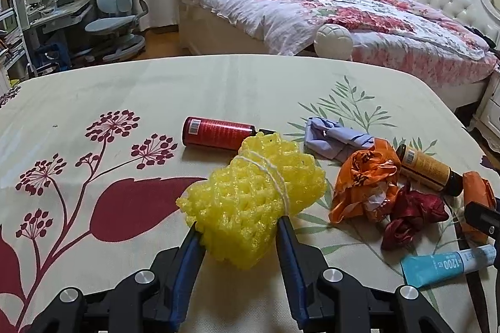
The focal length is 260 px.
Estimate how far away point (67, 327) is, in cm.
4.8
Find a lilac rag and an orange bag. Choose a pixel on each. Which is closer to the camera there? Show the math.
Lilac rag: at (334, 141), depth ~ 19.8 cm
Orange bag: at (367, 189), depth ~ 14.2 cm
Comparison: 14.2 < 19.8
Closer: orange bag
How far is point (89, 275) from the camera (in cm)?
12.7
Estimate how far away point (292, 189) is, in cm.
11.8
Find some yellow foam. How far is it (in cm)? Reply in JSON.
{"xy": [237, 206], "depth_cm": 10.4}
